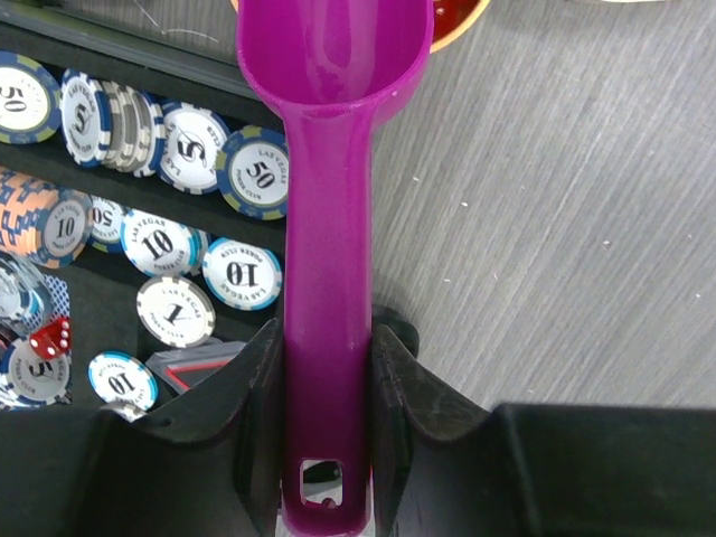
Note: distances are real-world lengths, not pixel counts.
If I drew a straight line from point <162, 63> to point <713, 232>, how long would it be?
25.3 cm
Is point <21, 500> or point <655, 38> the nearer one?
point <21, 500>
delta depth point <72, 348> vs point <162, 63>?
7.3 cm
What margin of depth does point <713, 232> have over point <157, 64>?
4.7 cm
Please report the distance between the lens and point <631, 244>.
23.9 cm
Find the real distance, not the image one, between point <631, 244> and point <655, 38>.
9.1 cm
